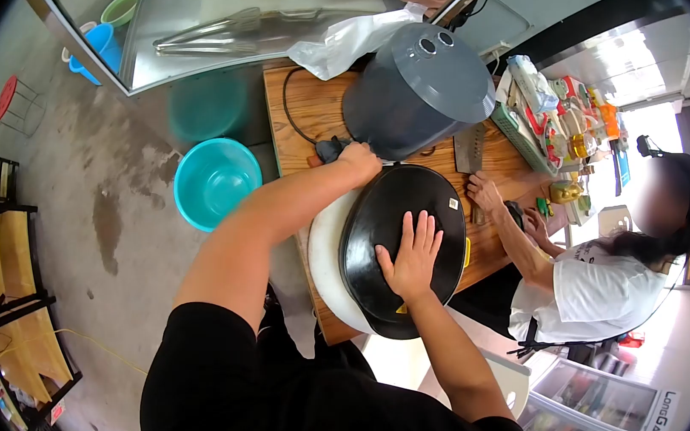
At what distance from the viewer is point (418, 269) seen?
1.457ft

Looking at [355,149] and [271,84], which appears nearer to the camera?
[355,149]

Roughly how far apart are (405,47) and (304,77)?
294 mm

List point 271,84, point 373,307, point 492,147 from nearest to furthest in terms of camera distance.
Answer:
point 373,307, point 271,84, point 492,147

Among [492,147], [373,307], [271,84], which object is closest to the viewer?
[373,307]

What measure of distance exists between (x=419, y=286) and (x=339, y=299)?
187 millimetres

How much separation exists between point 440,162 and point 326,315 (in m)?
0.510

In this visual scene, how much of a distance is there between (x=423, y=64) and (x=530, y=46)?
3.169 feet

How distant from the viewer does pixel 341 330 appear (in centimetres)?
56.3

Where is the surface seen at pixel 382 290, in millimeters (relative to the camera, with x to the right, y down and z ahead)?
(69, 140, 469)

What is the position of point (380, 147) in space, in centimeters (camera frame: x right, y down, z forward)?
(8.5, -16.5, 61.3)

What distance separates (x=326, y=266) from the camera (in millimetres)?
533

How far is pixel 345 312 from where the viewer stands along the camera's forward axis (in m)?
0.546

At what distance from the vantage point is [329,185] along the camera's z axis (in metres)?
0.393

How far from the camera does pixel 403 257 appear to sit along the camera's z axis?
45.3 centimetres

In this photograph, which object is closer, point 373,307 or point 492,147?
point 373,307

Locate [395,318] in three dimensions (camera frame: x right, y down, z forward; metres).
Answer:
(0.099, 0.205, 0.484)

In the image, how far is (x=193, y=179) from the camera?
38.22 inches

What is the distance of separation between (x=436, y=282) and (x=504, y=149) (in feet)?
1.891

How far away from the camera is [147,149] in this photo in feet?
3.399

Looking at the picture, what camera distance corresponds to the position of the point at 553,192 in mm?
818

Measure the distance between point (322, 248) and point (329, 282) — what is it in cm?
7.7
